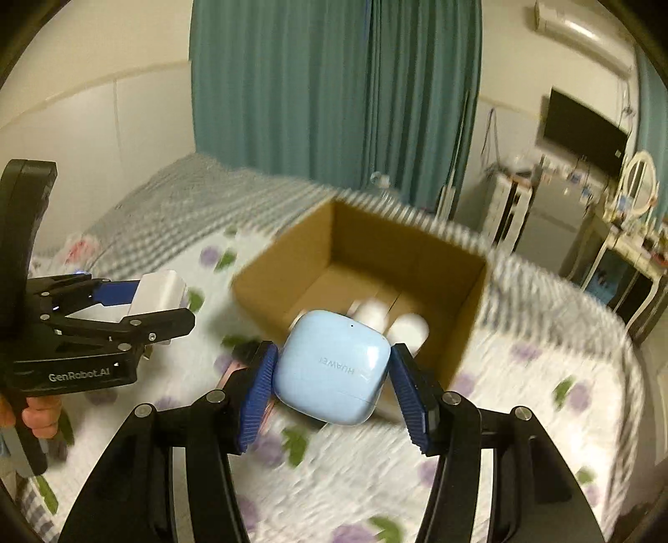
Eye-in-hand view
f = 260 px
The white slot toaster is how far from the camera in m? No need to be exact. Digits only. no white slot toaster in view
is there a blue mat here no
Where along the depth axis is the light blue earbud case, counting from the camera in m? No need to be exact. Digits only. 0.10
